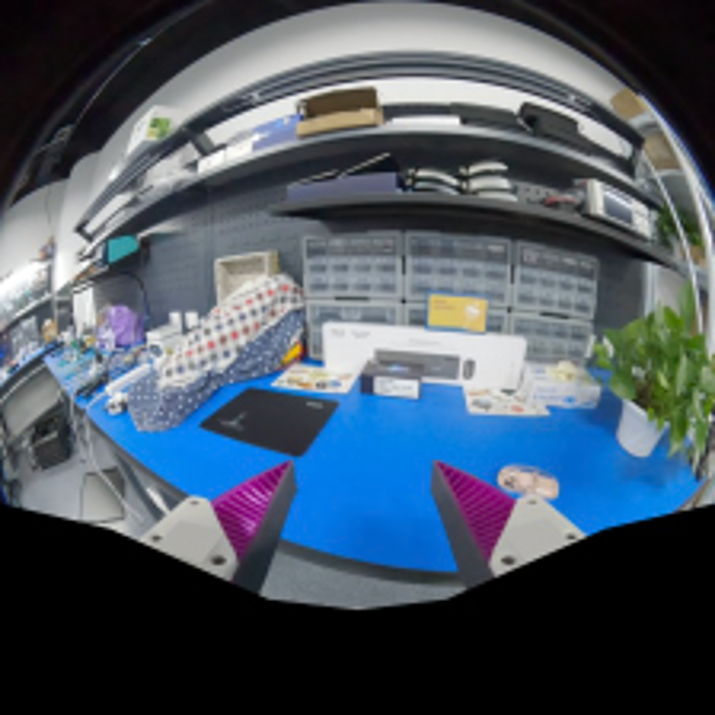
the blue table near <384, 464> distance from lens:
43.6 cm
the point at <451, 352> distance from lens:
67.4 cm
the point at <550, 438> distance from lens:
44.9 cm
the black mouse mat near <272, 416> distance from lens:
57.4 cm
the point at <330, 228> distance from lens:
87.5 cm
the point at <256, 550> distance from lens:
8.0 cm
